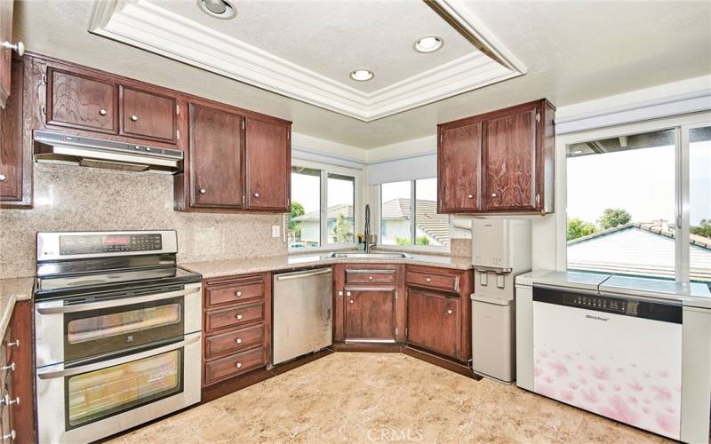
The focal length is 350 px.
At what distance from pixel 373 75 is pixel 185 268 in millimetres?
1949

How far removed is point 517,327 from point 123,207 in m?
2.99

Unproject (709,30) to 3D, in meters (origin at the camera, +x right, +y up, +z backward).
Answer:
(1.74, 0.94, -1.74)

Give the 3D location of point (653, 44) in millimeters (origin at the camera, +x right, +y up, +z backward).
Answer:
(1586, 943, -1882)

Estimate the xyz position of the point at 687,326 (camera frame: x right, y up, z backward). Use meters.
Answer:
(1.80, -0.57, -1.92)

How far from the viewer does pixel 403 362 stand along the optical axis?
2.98 m

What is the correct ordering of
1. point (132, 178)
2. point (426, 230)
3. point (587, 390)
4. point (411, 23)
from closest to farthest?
1. point (411, 23)
2. point (587, 390)
3. point (132, 178)
4. point (426, 230)

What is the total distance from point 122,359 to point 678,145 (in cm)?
379

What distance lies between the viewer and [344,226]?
14.3 feet

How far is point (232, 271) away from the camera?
2555mm

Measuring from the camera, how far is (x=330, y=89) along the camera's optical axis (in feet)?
8.93

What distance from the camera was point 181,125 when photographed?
2568mm

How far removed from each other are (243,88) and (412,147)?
2064 millimetres

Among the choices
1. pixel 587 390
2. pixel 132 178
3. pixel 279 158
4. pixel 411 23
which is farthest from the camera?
pixel 279 158

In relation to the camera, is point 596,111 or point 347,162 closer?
point 596,111

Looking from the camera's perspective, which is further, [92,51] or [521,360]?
[521,360]

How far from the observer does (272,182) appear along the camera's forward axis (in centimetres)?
314

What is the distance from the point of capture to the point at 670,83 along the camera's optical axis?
94.1 inches

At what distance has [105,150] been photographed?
7.02ft

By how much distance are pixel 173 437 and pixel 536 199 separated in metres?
2.85

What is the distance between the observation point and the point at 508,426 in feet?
6.87

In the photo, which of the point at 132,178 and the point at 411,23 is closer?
the point at 411,23

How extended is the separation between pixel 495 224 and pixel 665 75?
1.39 metres
